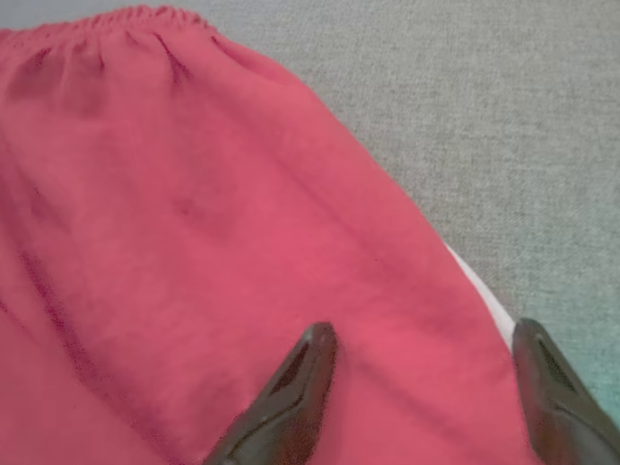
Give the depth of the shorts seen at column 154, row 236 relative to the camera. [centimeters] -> Around 12.5 centimeters
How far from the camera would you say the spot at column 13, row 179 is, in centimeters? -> Around 14.2 centimeters
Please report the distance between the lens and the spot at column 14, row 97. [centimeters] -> Around 14.6 centimeters
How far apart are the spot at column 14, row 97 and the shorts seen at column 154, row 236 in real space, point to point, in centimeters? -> Around 5.9 centimeters
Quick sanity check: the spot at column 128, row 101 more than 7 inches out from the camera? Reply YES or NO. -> NO
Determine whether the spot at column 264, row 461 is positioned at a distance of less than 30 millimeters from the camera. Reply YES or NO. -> NO
